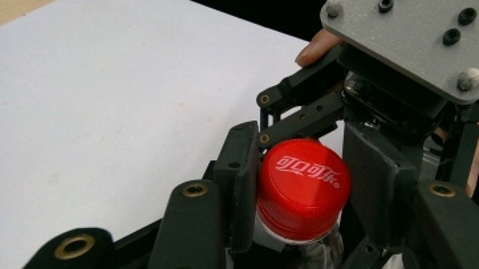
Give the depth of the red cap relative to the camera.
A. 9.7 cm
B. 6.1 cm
A. 9.7 cm

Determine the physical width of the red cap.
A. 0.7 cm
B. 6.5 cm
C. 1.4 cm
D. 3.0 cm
D. 3.0 cm

